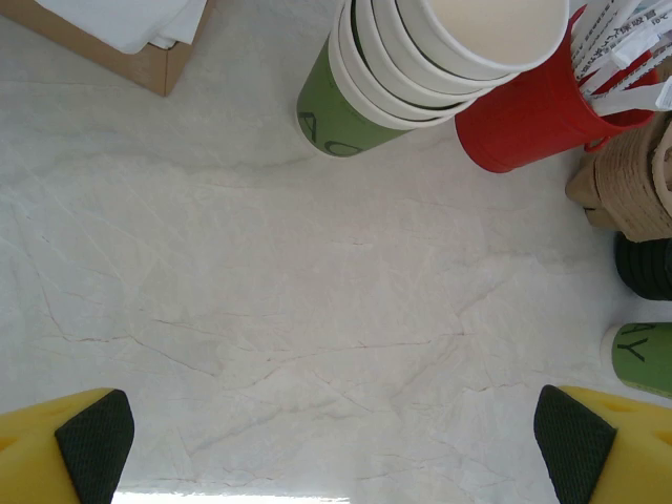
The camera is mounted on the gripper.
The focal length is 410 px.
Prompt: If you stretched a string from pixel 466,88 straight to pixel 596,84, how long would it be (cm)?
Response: Straight line: 13.1cm.

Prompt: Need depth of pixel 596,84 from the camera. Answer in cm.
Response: Estimated at 25.4cm.

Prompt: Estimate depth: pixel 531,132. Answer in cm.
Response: 31.8cm or so.

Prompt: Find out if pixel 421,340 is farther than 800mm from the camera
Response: No.

